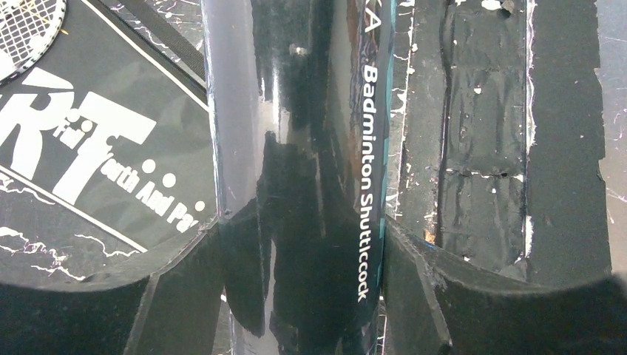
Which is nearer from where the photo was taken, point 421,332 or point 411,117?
point 421,332

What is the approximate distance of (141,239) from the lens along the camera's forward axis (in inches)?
10.76

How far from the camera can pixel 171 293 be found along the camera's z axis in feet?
0.256

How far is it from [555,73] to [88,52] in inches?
17.75

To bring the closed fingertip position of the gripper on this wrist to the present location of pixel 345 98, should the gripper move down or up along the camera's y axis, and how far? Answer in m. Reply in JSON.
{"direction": "up", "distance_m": 0.041}

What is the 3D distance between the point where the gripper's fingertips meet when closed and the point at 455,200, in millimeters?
168

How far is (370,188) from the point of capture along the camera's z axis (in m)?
0.103

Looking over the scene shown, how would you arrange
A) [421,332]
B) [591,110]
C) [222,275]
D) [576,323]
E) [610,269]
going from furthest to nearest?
[591,110] > [610,269] > [222,275] > [421,332] > [576,323]

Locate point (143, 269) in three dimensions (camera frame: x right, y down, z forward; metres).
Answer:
(-0.041, 0.022, 0.080)

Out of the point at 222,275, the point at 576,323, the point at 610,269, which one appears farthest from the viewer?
the point at 610,269

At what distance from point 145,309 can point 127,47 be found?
13.69 inches

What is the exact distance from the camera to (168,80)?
0.311 metres

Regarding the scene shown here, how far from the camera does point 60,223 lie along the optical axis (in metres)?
0.301

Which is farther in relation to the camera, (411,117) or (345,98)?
(411,117)

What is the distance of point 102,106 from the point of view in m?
0.313

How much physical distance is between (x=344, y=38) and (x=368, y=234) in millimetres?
61

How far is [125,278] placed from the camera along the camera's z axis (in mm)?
71

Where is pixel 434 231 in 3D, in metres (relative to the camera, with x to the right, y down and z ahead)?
(0.103, 0.041, 0.260)

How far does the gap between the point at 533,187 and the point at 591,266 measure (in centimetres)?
6.8

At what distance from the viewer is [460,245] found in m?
0.253

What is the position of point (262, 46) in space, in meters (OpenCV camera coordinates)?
(-0.012, -0.037, 0.088)

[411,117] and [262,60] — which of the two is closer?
[262,60]

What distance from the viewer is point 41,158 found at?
0.308 metres

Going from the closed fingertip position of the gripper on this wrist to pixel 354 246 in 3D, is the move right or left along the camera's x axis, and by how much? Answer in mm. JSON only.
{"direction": "right", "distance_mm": 17}

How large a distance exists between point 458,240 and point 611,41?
21.8cm

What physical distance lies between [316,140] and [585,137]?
0.274 metres

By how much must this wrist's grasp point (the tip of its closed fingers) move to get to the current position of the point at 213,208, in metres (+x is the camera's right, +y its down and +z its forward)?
(-0.077, 0.005, 0.121)
